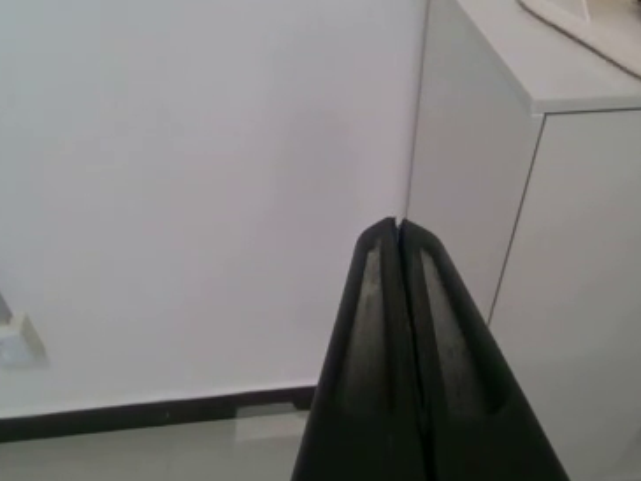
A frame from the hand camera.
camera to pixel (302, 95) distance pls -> The camera is 0.691 meters from pixel (302, 95).
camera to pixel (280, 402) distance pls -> The camera is 1.100 meters from pixel (280, 402).
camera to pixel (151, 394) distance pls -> The camera is 1.052 meters from pixel (151, 394).
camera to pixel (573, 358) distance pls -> The camera is 0.586 meters from pixel (573, 358).
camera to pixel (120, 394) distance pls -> The camera is 1.042 meters from pixel (120, 394).
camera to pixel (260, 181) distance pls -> The camera is 0.765 meters from pixel (260, 181).
